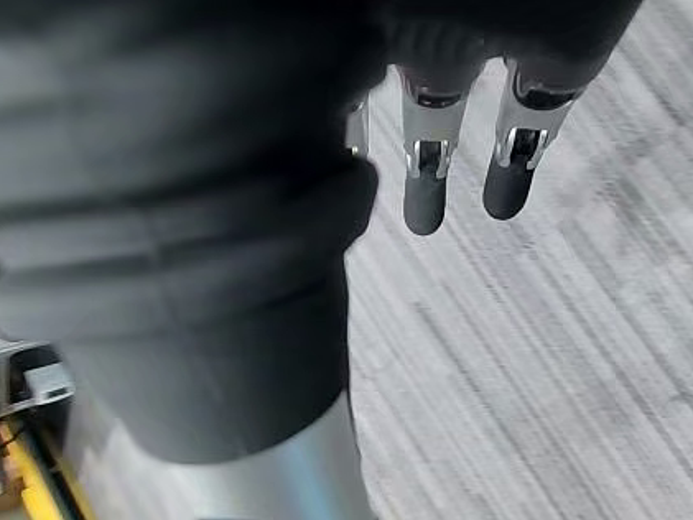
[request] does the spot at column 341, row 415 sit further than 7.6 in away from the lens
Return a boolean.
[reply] False
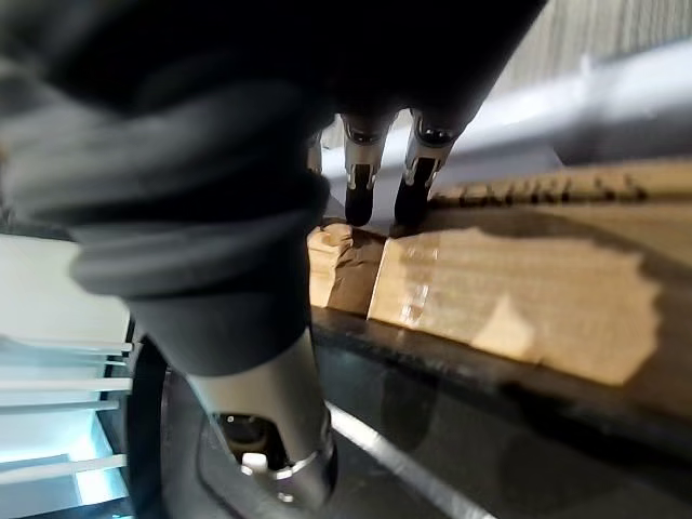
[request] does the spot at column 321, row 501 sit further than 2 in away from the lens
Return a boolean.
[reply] True
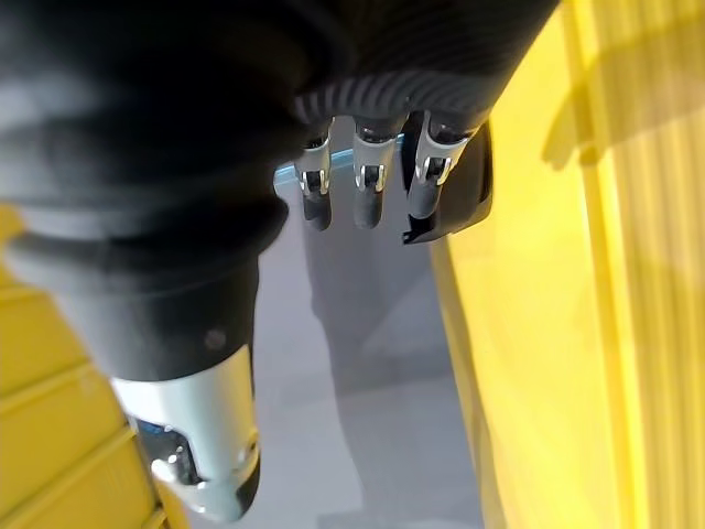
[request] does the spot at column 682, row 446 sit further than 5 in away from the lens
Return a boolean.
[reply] True
